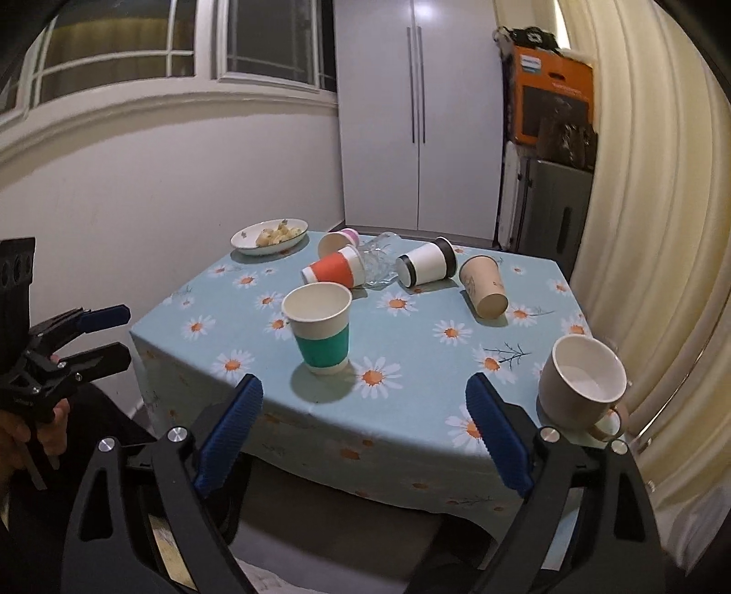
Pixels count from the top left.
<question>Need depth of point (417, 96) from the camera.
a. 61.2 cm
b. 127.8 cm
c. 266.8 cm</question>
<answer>b.</answer>
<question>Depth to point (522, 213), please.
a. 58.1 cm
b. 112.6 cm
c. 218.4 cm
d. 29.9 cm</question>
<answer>b.</answer>
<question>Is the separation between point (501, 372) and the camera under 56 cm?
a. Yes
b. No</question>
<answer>a.</answer>
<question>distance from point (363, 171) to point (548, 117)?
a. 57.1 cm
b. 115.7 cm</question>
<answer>b.</answer>
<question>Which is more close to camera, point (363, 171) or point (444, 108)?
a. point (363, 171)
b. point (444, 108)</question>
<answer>b.</answer>
